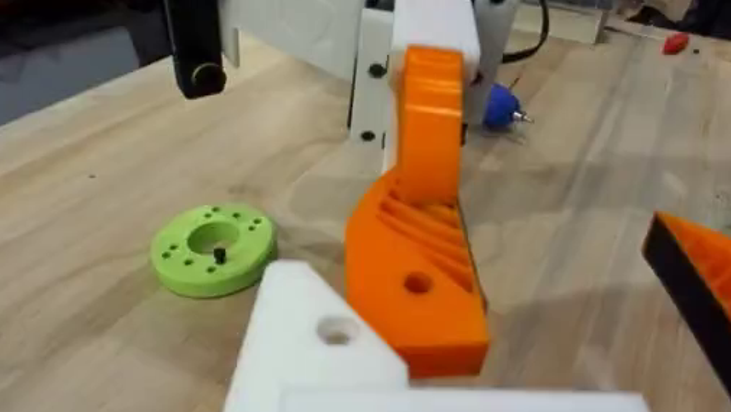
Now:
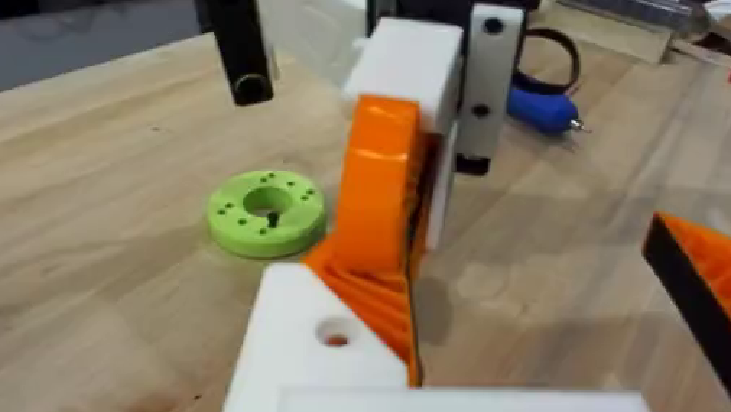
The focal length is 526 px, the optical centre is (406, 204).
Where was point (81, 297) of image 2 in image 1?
[25, 365]
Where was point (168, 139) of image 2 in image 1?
[106, 185]
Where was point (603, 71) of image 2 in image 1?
[541, 59]
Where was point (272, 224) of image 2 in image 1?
[220, 261]
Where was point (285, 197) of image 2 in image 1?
[231, 230]
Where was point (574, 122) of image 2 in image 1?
[516, 113]
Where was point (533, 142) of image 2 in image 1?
[480, 139]
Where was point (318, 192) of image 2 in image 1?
[265, 221]
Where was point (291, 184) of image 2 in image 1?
[236, 215]
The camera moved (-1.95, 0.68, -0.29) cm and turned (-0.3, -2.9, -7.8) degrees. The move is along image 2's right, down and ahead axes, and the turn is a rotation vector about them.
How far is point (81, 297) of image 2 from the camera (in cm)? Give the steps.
Same point in image 1: (25, 365)
Lens distortion: small
Corrected for the turn = (25, 365) rotated by (0.3, 2.9, 7.8) degrees = (47, 307)
Parallax in x = 47 − 81 = -34 px
Pixels from centre = 47 − 406 = -359 px
Depth = (focal length × move right − pixels from centre × move ahead) ÷ parallax = (526 × (-1.95) − (-359) × (-0.29)) ÷ (-34) = (-1025.7 − 104.11) ÷ (-34) = -1129.81 ÷ (-34) = 33.2 cm
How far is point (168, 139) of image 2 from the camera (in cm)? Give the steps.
Same point in image 1: (106, 185)
Lens distortion: small
Corrected for the turn = (106, 185) rotated by (0.3, 2.9, 7.8) degrees = (145, 145)
Parallax in x = 145 − 168 = -23 px
Pixels from centre = 145 − 406 = -261 px
Depth = (focal length × move right − pixels from centre × move ahead) ÷ parallax = (526 × (-1.95) − (-261) × (-0.29)) ÷ (-23) = (-1025.7 − 75.69) ÷ (-23) = -1101.39 ÷ (-23) = 47.9 cm
